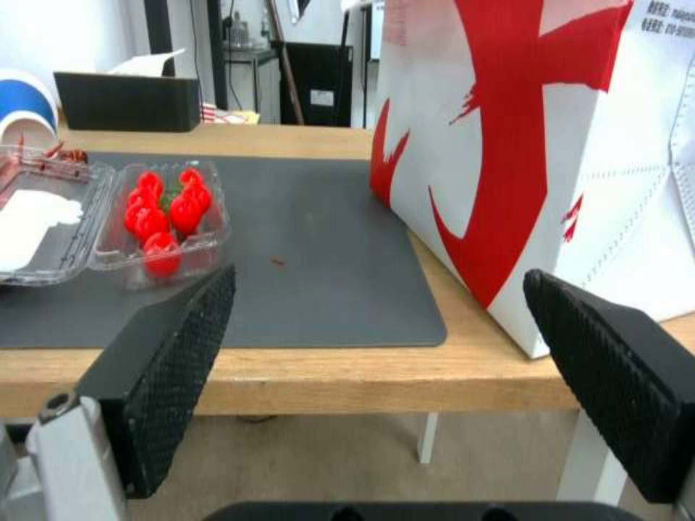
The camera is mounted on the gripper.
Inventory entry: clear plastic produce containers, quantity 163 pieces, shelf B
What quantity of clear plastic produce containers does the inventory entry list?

163 pieces

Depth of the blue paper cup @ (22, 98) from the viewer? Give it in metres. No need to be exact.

I'd say 0.49 meters.

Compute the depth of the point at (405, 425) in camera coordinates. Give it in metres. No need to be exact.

Maybe 1.24 meters.

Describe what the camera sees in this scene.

Two black gripper fingers reach over a light wooden table with a dark grey mat on it. On the mat is a clear plastic container holding small, shiny produce, and a large bag with a bold printed design stands to the right. A dark box and a cup sit at the back left, with room furnishings behind the table.

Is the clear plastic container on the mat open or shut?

Open

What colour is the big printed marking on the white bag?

Red

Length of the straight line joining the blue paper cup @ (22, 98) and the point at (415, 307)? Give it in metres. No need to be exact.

About 0.58 meters, straight-line.

